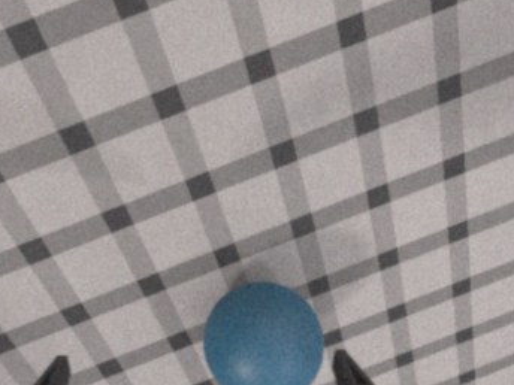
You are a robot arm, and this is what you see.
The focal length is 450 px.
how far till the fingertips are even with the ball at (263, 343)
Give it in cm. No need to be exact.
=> 5cm.
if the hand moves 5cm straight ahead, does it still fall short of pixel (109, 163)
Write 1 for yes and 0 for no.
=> 1
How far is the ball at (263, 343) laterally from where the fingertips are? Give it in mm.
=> 30mm right.
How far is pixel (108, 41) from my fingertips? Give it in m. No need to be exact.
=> 0.14m.
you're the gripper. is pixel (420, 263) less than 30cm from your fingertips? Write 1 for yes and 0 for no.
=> 1
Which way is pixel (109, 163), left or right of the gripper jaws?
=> Left.
